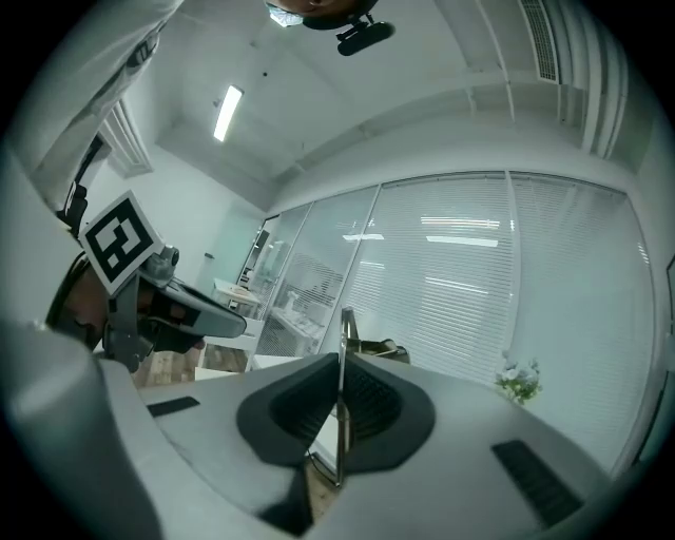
Guess how far the surface at <193, 257> is from the lens.
A: 2.65 m
B: 1.31 m
A

Camera-to-surface at <374, 147> range?
A: 5.87 m
B: 3.43 m
C: 2.01 m
D: 10.05 m
C

please estimate depth for the surface at <278, 203>
A: 2.66 m
B: 3.81 m
C: 1.85 m
D: 1.29 m
B

How far is the surface at <409, 184> from where the picture was taken?
A: 1.32 m
B: 0.54 m
C: 0.84 m
A

Please tell me the depth of the surface at <440, 364> as seen from the camera.
A: 0.66 m
B: 0.94 m
A

Is the surface at <316, 146> located more distant from the camera compared to the surface at <457, 375>?
A: Yes
B: No
A

